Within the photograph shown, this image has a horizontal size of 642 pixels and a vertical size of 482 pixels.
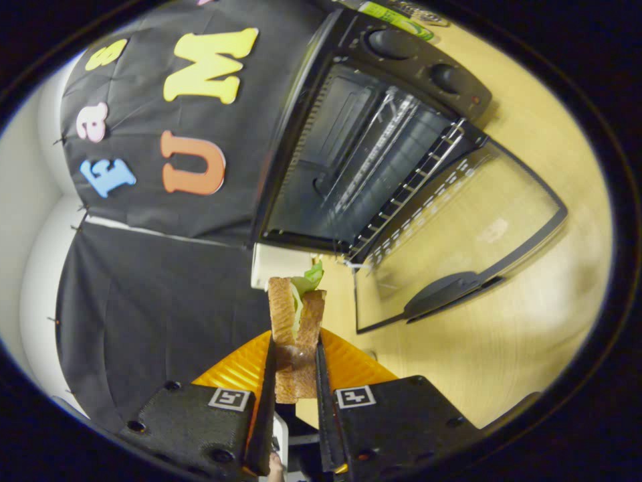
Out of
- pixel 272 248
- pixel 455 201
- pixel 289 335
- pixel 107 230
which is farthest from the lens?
pixel 107 230

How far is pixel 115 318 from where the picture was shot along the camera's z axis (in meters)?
0.604

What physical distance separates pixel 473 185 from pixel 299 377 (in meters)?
0.259

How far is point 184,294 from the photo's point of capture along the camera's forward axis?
820mm

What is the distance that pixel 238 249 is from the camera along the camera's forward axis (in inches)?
40.81

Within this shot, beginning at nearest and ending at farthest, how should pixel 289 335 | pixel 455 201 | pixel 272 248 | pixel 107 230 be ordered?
pixel 289 335
pixel 455 201
pixel 272 248
pixel 107 230

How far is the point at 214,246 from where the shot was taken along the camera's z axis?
995 millimetres

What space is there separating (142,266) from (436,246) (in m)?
1.147

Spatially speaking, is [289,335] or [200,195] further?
[200,195]

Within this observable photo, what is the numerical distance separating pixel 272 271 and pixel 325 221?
0.817 ft

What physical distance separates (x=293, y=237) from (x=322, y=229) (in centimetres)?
4.5

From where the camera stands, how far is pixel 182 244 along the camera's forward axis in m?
0.935

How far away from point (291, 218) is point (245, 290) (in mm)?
777

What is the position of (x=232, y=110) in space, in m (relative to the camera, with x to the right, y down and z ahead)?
(-0.258, -0.472, 0.526)

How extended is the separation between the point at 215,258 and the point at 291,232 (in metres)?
0.833

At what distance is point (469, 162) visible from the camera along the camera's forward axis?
195 mm

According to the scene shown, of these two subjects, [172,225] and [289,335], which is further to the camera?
[172,225]

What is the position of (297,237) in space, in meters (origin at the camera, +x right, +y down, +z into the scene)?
(-0.031, -0.006, 0.289)

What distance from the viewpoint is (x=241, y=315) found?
34.45 inches

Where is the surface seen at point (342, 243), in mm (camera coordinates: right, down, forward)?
(31, 4, 312)

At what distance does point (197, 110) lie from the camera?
0.512 m

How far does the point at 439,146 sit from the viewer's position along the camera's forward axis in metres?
0.176
